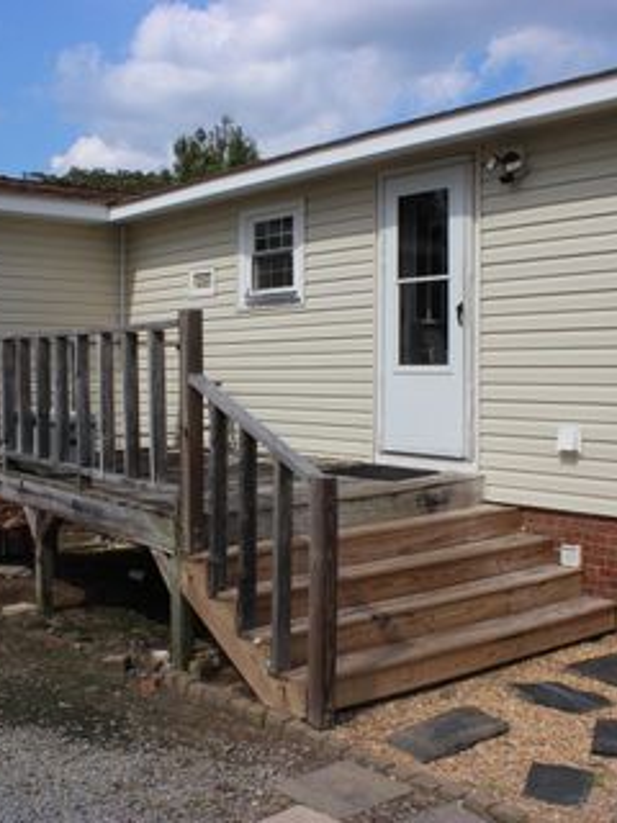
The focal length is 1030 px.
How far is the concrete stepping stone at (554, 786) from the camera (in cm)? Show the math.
Edge pixels: (525, 777), (591, 791)
Physical span ~ 24.1 cm
Span in pixels = sqrt((591 - 525)**2 + (791 - 777)**2) = 67 px
Depth = focal length * physical span / span in pixels = 1030 * 24.1 / 67 = 370.5 cm
